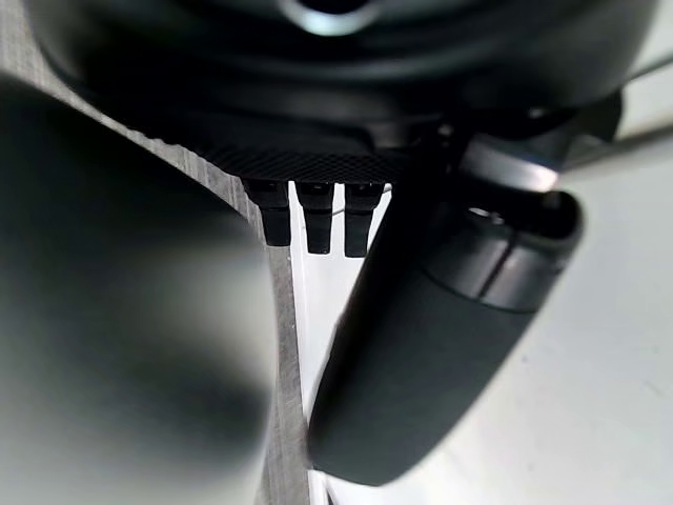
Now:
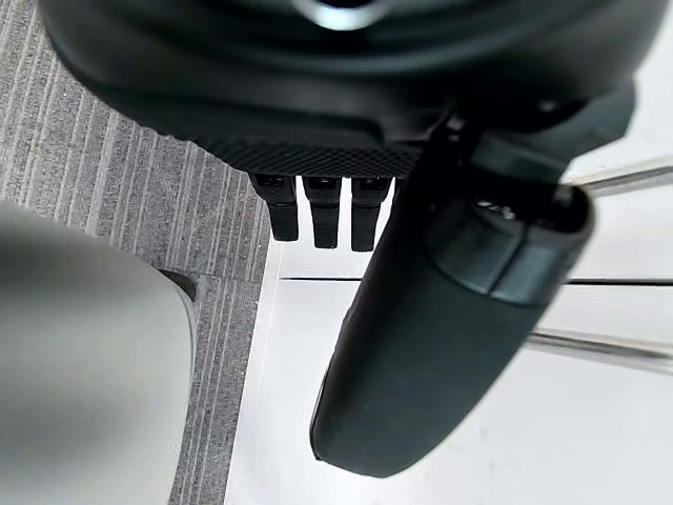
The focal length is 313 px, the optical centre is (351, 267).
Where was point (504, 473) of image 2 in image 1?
[523, 355]
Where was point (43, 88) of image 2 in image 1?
hidden
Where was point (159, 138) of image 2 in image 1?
hidden
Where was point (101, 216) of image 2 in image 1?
hidden
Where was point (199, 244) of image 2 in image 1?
hidden
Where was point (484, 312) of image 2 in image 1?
on the gripper
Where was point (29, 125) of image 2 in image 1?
hidden
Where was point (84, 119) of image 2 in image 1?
hidden
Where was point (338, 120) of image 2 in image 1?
on the gripper
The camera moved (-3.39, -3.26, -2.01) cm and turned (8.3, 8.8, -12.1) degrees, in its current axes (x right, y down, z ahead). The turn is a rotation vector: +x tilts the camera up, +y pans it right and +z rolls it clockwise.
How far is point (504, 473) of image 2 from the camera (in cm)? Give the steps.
In image 1: (523, 355)
Lens distortion: small
Corrected for the turn = (523, 355) rotated by (-8.3, -8.8, 12.1) degrees = (447, 428)
Parallax in x = 447 - 504 = -57 px
Pixels from centre = 447 - 351 = 96 px
Depth = (focal length * move right - pixels from centre * move ahead) / parallax = (313 * (-3.39) - 96 * (-2.01)) / (-57) = (-1061.07 - (-192.96)) / (-57) = -868.11 / (-57) = 15.2 cm
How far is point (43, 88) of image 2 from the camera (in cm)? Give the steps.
In image 1: hidden, so can't triangulate
Estimated depth ~ 47.1 cm
